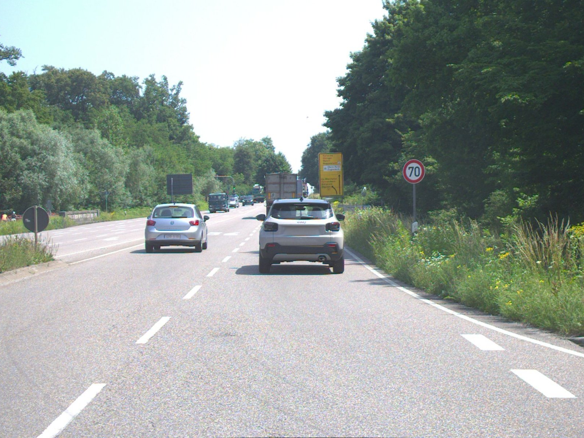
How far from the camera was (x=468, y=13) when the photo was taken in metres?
39.3

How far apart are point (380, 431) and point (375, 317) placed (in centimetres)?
804

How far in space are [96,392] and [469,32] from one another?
84.4 ft

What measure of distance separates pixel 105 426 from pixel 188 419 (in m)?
0.62

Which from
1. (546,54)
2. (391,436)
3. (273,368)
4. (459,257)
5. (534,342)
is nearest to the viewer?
(391,436)

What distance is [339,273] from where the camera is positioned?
26578 millimetres

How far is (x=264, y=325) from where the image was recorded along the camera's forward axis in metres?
15.5

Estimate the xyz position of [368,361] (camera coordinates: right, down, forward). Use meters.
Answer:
(0.73, 1.36, 11.95)

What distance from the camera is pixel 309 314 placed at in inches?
667

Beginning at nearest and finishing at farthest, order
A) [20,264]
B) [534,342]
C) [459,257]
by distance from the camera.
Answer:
[534,342] → [459,257] → [20,264]

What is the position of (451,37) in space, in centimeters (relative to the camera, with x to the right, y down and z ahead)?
(436, -495, 3415)

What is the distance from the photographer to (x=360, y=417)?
29.4 feet

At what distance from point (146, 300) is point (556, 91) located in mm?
13017

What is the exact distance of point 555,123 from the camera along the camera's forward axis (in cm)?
2941

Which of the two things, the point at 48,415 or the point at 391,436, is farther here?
the point at 48,415

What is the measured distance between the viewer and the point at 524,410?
9.43 m

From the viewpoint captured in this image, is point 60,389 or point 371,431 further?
point 60,389

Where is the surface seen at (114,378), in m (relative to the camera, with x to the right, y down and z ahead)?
(-1.54, 1.37, 10.83)

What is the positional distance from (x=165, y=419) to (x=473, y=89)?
86.6 feet

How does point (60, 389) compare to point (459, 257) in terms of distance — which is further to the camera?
point (459, 257)

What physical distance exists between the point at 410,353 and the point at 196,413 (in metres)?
4.14

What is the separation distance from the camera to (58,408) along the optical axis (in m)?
9.27

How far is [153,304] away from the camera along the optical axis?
60.4ft
